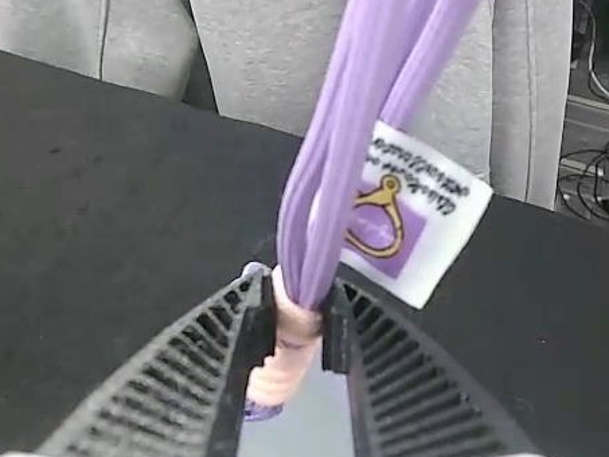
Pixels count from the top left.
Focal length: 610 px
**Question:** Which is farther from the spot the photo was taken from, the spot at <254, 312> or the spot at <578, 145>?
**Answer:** the spot at <578, 145>

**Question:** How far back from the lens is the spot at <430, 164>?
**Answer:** about 4.7 in

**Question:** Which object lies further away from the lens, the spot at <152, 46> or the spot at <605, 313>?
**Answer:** the spot at <152, 46>

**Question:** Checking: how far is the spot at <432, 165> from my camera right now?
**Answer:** about 4.7 in

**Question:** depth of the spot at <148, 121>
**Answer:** about 19.1 in

